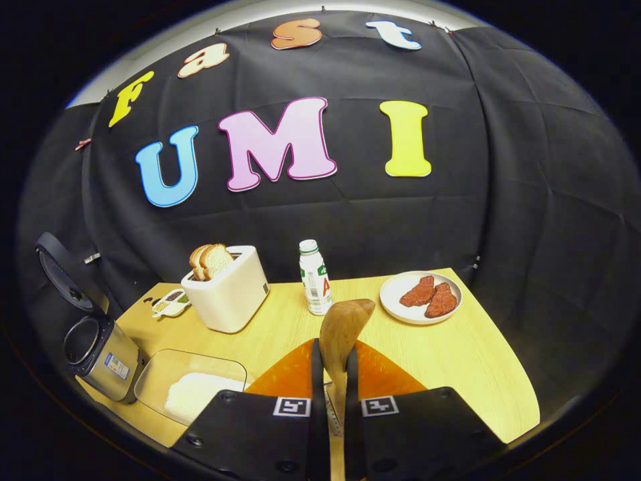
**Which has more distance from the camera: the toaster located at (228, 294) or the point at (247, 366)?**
the toaster located at (228, 294)

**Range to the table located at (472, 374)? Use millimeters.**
217 millimeters

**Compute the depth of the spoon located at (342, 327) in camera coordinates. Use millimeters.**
103 millimeters

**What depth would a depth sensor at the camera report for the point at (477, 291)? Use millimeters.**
697 millimeters

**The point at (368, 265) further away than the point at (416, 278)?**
yes

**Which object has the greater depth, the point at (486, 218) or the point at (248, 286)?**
the point at (486, 218)

